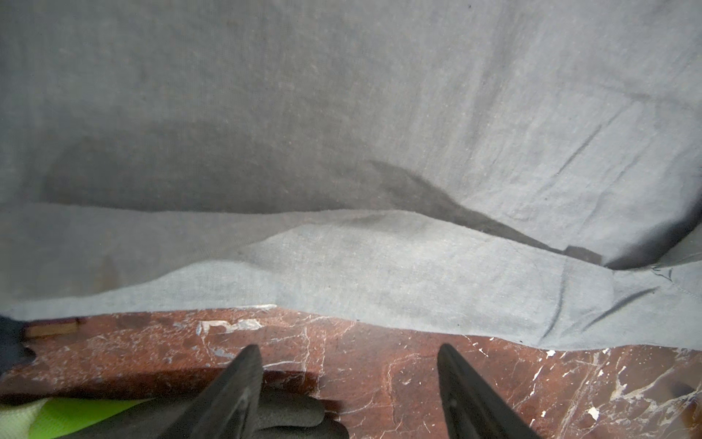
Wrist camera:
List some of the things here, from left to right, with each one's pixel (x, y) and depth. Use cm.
- black and green glove: [282, 415]; 15.6 cm
- gray fabric cloth: [515, 171]; 14.6 cm

